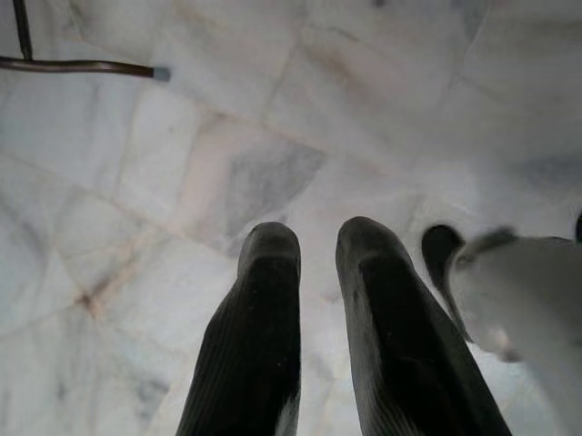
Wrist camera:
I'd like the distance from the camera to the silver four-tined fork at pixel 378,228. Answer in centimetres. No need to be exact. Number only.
No silver four-tined fork in this image
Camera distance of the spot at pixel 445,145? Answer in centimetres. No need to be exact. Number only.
62
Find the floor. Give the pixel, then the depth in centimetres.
274,137, 70 cm
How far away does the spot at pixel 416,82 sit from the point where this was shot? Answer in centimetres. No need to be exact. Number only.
63
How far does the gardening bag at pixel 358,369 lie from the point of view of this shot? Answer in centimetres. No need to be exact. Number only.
Gardening bag not found
